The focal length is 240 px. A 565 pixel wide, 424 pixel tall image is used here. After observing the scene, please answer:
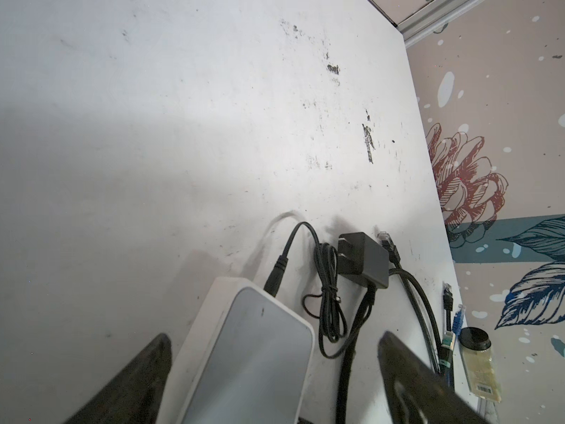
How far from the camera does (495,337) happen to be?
55.1 cm

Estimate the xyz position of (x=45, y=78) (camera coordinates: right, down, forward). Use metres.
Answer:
(-0.096, -0.050, 0.091)

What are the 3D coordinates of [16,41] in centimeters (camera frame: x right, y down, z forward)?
(-10.2, -6.1, 8.6)

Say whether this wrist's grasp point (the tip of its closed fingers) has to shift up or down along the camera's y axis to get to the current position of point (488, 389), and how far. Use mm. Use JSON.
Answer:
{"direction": "down", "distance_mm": 238}

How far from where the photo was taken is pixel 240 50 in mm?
169

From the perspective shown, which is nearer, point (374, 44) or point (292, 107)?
point (292, 107)

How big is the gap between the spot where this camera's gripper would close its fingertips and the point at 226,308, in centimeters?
2.7

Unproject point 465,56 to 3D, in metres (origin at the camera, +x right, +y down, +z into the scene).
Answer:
(0.375, -0.298, 0.496)

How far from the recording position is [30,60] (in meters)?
0.088

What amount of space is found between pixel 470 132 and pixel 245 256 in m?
0.584

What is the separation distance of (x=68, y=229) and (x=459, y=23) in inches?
27.72

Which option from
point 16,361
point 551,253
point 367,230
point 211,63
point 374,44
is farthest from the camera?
point 551,253

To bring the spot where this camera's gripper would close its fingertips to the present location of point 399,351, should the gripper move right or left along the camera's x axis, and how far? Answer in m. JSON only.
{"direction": "right", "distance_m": 0.044}

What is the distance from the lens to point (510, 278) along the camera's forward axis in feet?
1.688

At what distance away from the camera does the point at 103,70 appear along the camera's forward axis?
106mm

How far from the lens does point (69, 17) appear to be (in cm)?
9.9

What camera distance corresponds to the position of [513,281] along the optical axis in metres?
0.512

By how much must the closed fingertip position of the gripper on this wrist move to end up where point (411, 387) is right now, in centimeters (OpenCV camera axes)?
(4.4, 0.1, -1.9)

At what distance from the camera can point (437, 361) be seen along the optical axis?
0.334 meters

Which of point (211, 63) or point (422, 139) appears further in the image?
point (422, 139)

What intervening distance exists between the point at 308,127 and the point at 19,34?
179 millimetres

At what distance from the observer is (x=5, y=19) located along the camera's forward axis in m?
0.084

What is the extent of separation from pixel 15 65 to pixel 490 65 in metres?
0.674

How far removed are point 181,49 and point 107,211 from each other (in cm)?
9.7

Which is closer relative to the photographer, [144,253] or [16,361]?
[16,361]

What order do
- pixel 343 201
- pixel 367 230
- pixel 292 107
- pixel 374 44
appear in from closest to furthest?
pixel 292 107
pixel 343 201
pixel 367 230
pixel 374 44

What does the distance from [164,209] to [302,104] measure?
0.499 feet
